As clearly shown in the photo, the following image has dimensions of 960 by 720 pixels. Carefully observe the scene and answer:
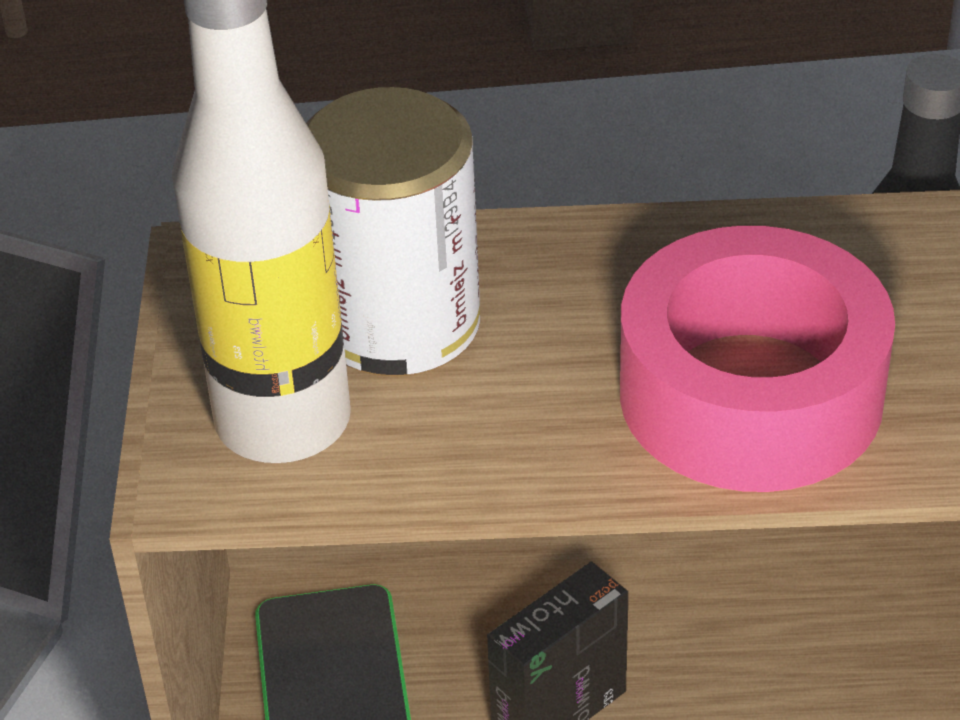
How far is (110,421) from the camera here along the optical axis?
131.2 cm

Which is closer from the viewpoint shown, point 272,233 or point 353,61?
point 272,233

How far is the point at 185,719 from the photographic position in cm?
102.0

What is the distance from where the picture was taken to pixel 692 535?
119.8cm

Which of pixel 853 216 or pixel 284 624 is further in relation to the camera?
pixel 284 624

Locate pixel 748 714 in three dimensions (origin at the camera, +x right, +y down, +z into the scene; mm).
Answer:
(141, 186, 1129)

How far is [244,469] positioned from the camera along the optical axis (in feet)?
3.01

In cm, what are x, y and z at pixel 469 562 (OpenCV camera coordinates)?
(-0.6, 11.4, 121.0)

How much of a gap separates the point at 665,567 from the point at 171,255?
1.157 ft

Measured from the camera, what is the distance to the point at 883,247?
39.58 inches

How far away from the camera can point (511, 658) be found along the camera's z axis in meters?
1.06

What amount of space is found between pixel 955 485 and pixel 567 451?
6.42 inches

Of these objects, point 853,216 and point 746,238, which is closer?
point 746,238

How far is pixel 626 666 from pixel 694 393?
0.29 meters

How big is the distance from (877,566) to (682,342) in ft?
1.00

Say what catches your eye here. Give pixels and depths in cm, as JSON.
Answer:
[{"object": "can", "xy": [401, 228], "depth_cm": 88.9}, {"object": "box", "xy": [562, 651], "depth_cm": 107.0}]

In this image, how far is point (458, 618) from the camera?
1.18 m

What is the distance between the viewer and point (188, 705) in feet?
3.38
